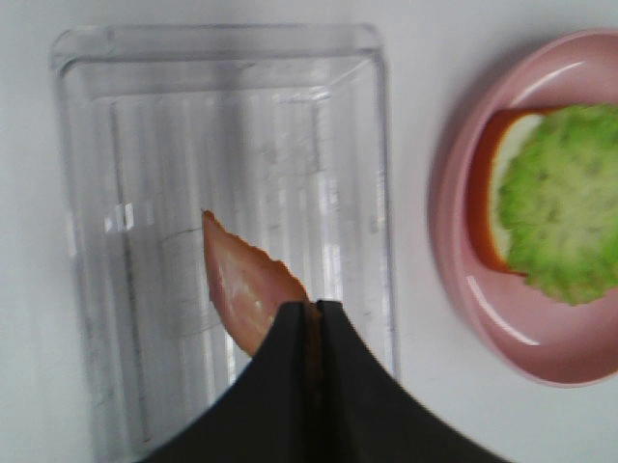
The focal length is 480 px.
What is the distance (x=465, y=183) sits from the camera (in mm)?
282

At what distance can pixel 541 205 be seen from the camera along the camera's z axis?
0.903 feet

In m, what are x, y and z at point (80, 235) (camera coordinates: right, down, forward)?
(-0.105, 0.012, 0.222)

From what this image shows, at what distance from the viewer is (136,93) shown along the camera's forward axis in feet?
0.739

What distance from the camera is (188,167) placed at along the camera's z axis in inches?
9.28

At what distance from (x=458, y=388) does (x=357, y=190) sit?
0.143m

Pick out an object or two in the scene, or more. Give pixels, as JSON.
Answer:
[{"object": "bacon strip", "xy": [246, 290]}]

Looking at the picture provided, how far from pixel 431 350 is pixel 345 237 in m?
0.092

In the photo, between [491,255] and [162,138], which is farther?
[491,255]

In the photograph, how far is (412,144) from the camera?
27.6 cm

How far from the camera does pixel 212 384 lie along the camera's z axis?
247 mm

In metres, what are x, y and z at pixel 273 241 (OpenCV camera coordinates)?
(-0.018, 0.017, 0.253)

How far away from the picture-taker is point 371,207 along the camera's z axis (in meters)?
0.271

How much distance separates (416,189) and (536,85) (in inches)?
3.78

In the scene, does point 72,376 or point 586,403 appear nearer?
point 72,376

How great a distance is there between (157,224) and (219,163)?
0.042m

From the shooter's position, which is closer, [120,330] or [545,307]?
[120,330]

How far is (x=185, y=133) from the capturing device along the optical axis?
23.4 centimetres
